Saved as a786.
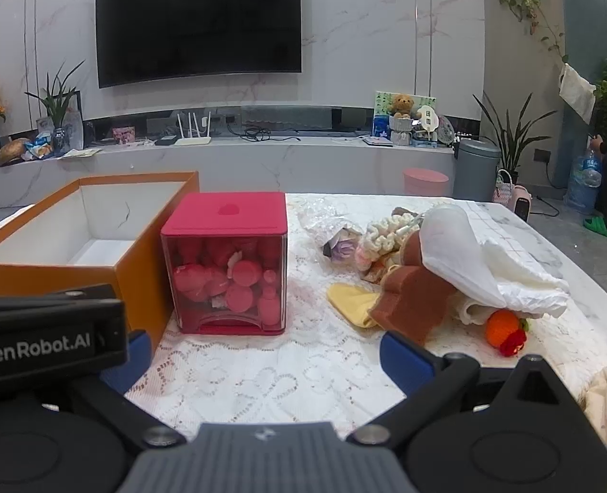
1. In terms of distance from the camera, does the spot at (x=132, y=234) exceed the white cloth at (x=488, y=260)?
yes
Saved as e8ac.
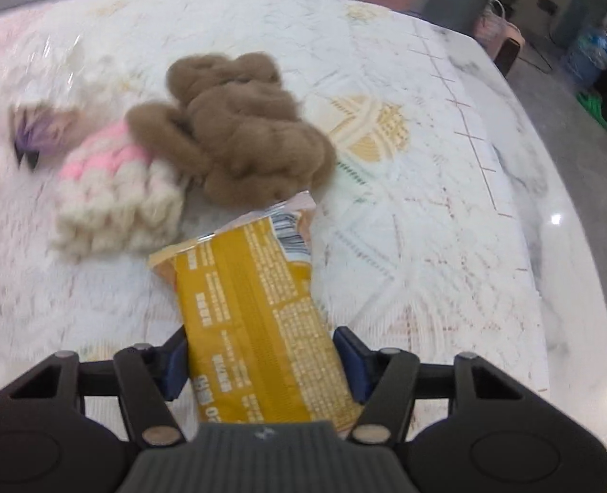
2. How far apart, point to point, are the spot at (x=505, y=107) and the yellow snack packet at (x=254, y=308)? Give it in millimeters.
391
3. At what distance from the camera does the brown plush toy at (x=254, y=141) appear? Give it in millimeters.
162
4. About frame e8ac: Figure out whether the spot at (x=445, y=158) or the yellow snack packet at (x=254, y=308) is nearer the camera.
yellow snack packet at (x=254, y=308)
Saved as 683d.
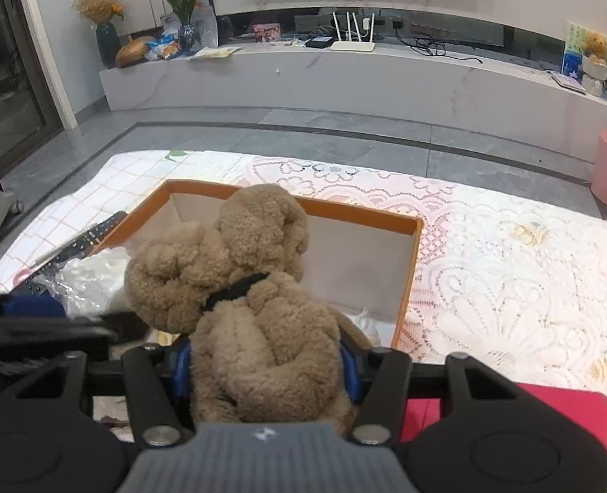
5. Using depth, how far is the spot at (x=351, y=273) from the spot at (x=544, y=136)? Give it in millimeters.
1498
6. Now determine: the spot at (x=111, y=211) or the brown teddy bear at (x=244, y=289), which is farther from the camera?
spot at (x=111, y=211)
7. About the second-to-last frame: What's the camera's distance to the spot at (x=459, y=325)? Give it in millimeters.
204
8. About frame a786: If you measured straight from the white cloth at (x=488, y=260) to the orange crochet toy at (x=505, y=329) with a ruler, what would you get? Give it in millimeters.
76
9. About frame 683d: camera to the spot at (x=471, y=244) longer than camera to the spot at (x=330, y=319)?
yes
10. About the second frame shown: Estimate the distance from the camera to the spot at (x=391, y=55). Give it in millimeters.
339
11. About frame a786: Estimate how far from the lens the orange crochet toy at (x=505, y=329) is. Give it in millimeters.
321
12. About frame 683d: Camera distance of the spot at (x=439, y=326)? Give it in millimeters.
293
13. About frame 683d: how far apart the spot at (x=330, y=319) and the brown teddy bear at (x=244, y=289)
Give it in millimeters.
28
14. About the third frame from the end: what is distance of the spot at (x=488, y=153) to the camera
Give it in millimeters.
1602
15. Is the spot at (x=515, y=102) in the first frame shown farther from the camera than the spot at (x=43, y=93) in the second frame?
yes
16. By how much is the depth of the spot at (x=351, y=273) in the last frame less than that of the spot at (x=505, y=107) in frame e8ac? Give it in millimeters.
68
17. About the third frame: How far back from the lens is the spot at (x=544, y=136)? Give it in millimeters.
1252
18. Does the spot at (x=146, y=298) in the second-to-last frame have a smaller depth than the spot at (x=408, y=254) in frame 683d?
yes
